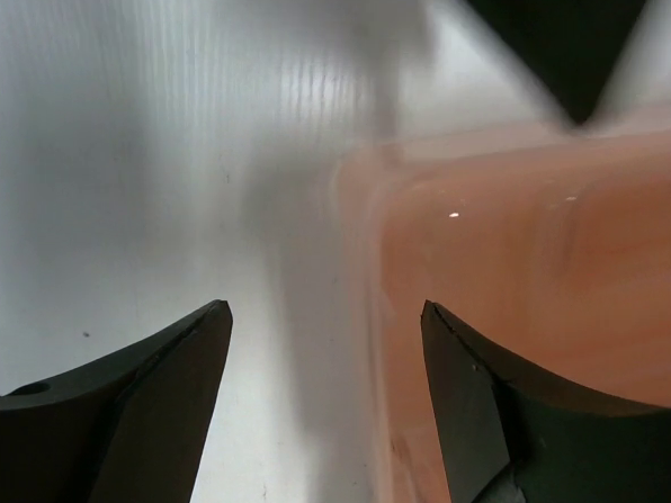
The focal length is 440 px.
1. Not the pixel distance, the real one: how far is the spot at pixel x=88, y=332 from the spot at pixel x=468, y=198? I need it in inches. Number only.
8.4
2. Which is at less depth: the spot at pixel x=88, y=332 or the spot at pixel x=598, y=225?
spot at pixel x=88, y=332
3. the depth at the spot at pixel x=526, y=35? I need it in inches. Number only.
4.0
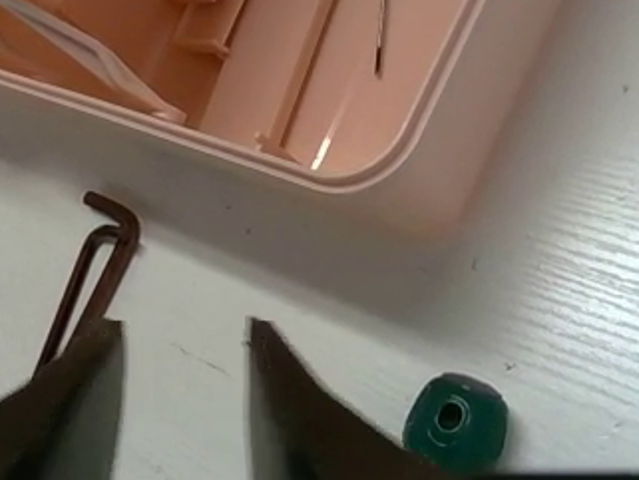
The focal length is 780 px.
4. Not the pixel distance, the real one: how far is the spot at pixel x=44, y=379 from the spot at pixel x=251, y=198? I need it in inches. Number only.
10.1
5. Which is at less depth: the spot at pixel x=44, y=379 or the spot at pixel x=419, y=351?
spot at pixel x=44, y=379
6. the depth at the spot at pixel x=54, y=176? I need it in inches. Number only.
16.2
